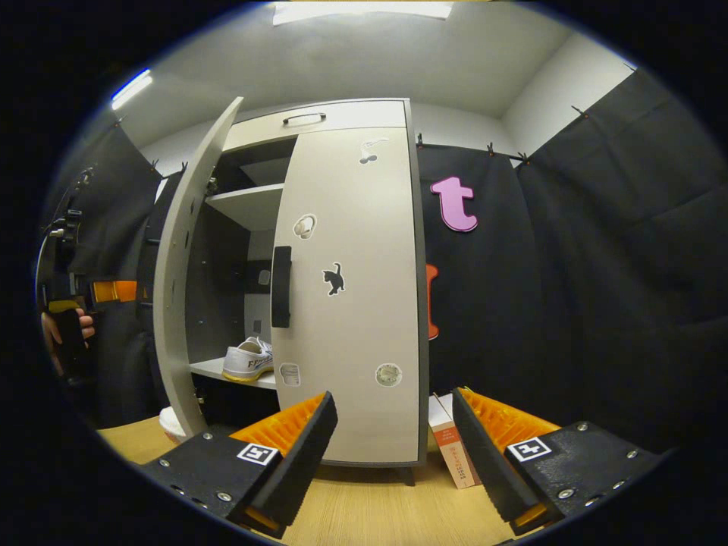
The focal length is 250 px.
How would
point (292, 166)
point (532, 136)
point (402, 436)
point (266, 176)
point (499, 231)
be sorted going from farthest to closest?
point (532, 136)
point (499, 231)
point (266, 176)
point (292, 166)
point (402, 436)

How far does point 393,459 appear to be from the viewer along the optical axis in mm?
339

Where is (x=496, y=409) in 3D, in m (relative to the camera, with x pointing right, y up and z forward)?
(0.070, -0.085, 0.097)

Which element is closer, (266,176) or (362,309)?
(362,309)

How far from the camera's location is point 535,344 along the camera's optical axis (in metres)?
0.757

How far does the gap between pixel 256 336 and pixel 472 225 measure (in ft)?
3.065

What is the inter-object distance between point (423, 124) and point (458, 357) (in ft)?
6.295

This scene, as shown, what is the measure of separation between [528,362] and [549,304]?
0.286 metres

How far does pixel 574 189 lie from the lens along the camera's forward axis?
24.44 inches

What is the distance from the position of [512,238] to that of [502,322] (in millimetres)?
401

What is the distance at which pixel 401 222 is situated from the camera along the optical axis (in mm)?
422

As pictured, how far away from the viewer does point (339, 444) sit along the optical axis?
35.6 centimetres

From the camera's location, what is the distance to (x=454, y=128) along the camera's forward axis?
1576 millimetres

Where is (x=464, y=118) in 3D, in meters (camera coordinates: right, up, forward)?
(0.839, 1.580, 1.604)

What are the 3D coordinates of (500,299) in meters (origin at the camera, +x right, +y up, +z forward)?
(0.528, -0.118, 0.825)

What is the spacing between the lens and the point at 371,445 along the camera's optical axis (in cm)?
35.0

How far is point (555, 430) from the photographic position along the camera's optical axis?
5.8cm

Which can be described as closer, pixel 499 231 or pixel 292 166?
pixel 292 166

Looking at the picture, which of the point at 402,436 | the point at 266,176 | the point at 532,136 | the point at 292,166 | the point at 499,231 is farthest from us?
the point at 532,136

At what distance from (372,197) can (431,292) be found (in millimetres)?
555

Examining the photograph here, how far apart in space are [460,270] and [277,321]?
0.728m

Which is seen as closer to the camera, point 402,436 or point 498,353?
point 402,436

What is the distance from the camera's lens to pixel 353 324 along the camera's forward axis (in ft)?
1.290
